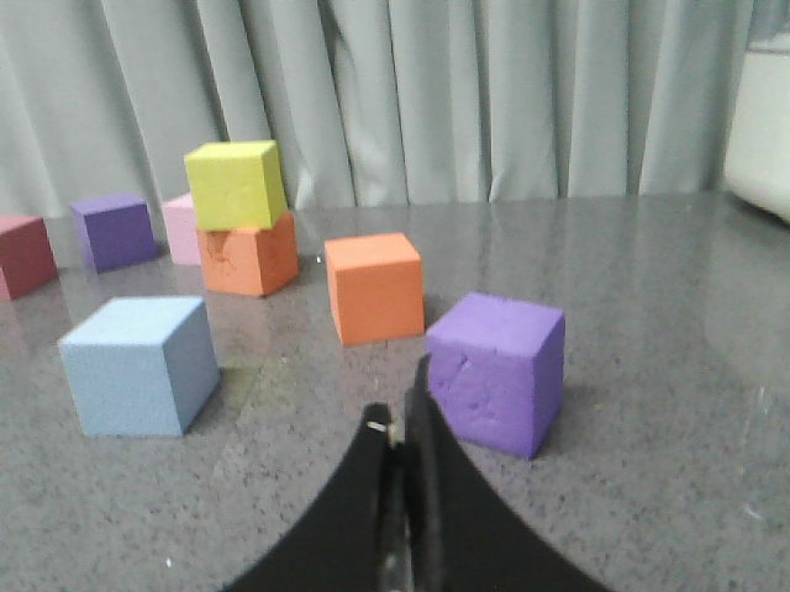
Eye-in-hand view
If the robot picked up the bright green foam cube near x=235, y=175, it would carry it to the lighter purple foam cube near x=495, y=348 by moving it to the right in the frame.
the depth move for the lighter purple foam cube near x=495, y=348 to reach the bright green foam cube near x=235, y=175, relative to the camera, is farther
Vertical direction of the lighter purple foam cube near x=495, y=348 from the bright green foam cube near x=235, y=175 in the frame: down
